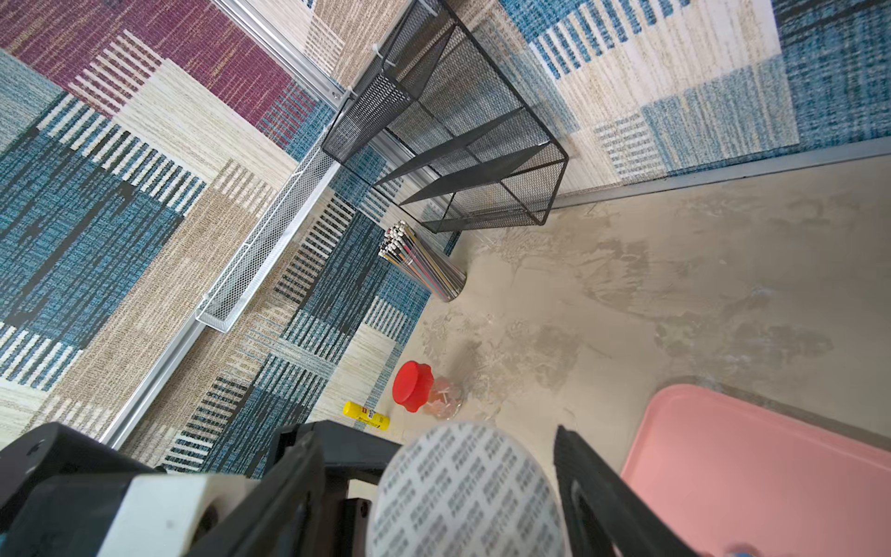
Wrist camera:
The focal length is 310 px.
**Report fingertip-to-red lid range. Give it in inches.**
roughly 15.8 in

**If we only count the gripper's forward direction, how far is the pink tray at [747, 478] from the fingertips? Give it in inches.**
roughly 3.8 in

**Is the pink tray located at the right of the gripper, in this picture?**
yes

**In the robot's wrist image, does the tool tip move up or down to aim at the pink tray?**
down

